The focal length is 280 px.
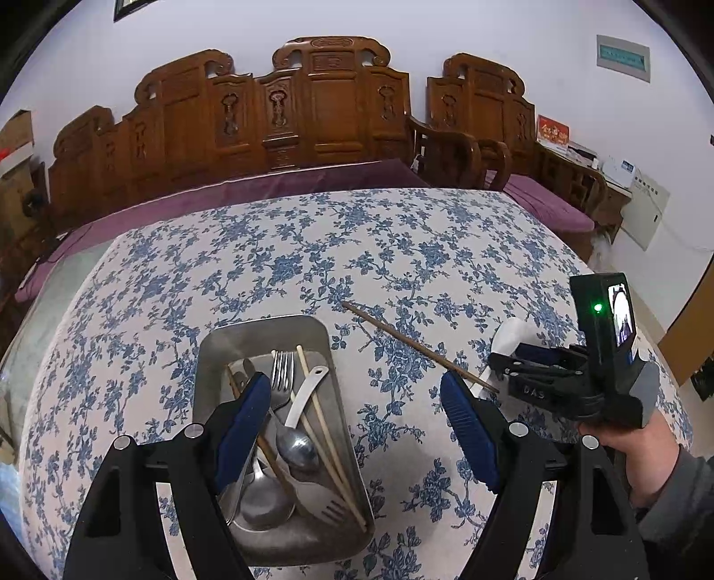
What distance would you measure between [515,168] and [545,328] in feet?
4.47

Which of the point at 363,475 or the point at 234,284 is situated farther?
the point at 234,284

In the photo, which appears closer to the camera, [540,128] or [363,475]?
[363,475]

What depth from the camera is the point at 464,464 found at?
201 mm

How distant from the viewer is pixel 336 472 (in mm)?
194

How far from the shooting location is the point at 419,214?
1.717 ft

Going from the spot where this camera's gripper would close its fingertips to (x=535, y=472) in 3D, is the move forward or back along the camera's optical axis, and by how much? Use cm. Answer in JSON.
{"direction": "back", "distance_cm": 7.7}

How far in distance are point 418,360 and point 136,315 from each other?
0.40 metres

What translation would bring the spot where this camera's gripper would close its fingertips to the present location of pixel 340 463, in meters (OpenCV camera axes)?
(-0.013, 0.099, 0.071)

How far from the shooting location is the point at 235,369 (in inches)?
10.42

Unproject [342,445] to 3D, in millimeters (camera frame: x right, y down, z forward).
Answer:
(-12, 123, 217)

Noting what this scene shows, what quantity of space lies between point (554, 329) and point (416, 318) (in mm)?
207

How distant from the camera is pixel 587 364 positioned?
0.486 feet

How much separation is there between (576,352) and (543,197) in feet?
3.51

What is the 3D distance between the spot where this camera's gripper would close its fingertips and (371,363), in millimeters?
152

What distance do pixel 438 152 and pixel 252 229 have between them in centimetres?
74.2

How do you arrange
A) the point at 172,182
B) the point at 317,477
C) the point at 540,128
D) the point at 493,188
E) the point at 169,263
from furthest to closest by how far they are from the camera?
the point at 540,128
the point at 172,182
the point at 493,188
the point at 169,263
the point at 317,477

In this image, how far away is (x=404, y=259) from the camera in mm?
411

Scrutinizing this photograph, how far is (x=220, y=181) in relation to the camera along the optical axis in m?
1.03

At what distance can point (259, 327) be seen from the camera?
0.25 metres

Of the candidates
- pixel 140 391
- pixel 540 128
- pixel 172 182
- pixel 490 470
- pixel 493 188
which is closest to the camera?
pixel 490 470

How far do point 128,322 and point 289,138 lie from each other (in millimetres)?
1033

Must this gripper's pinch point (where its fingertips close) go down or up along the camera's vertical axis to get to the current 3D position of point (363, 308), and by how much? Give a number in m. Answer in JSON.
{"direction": "up", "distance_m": 0.028}

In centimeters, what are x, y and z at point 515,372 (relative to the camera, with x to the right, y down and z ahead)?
(14.4, 6.2, 21.4)

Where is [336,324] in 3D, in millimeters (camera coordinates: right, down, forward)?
(-23, 24, 318)

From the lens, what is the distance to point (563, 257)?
1.467 feet

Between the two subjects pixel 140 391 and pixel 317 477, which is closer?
pixel 317 477
